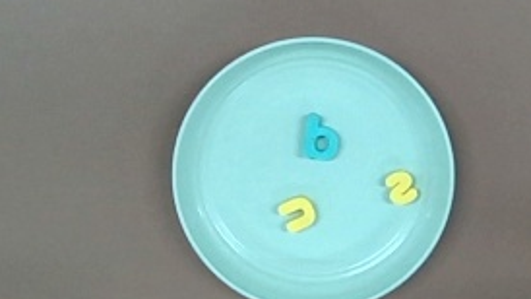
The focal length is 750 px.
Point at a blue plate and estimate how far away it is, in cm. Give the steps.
Location: (307, 119)
Endpoints: (173, 176), (454, 176)
Span in pixels = 454 − 173 = 281 px
Real span ≈ 19.9 cm
Depth = focal length × real span ÷ span in pixels = 750 × 19.9 ÷ 281 = 53.1 cm
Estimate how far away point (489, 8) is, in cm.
53.2
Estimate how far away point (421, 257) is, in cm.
54.1
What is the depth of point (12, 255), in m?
0.567
